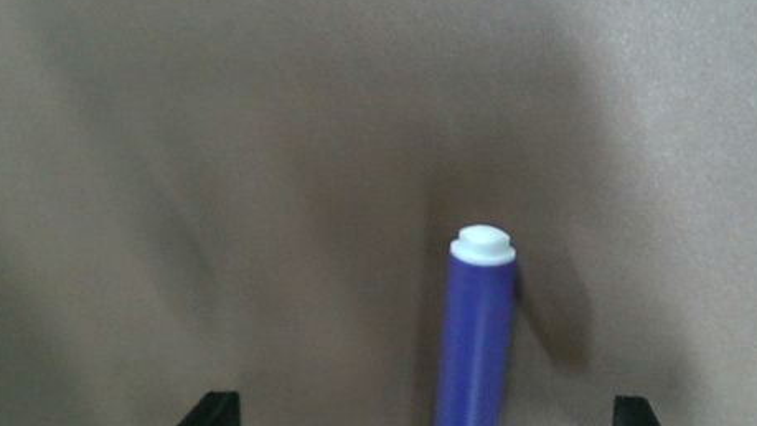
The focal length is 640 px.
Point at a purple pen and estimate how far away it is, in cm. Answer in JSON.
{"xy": [480, 289], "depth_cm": 13.9}
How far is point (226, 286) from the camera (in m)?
0.16
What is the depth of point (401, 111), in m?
0.14
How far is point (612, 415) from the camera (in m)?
0.15
